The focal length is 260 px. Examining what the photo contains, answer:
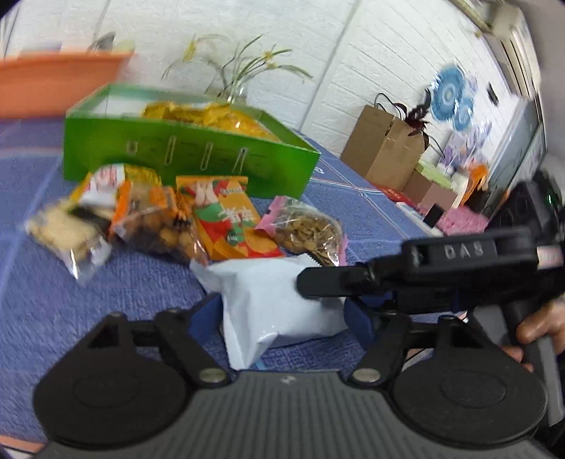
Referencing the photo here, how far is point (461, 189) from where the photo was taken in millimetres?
1366

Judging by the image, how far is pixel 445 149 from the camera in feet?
3.950

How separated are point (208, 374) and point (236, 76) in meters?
0.610

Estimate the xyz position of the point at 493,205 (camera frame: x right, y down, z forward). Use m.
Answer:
(2.080, -0.306, 2.110)

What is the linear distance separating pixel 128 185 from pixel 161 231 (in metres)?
0.053

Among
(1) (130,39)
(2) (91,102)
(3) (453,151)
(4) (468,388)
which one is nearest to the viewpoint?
(4) (468,388)

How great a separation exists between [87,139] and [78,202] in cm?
6.9

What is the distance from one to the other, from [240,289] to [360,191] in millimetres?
379

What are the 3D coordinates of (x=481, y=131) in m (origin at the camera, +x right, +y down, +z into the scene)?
(1.232, -0.668, 1.271)

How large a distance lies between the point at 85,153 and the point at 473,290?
0.321 m

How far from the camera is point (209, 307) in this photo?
0.122 meters

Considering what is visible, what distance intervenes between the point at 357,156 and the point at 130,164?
79.1cm

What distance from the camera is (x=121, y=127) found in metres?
0.181

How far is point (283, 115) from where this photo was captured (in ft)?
2.430

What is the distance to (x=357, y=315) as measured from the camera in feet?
0.399

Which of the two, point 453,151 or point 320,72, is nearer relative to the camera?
point 320,72

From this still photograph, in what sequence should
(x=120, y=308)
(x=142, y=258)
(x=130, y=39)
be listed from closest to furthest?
(x=120, y=308) < (x=142, y=258) < (x=130, y=39)

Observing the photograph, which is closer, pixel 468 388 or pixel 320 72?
pixel 468 388

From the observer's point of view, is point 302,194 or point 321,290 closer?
point 321,290

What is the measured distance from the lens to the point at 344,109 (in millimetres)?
813

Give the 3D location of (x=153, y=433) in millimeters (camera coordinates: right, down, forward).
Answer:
(-27, 39, 36)

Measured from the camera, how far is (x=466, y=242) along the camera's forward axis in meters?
0.103

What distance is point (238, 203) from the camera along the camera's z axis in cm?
22.3
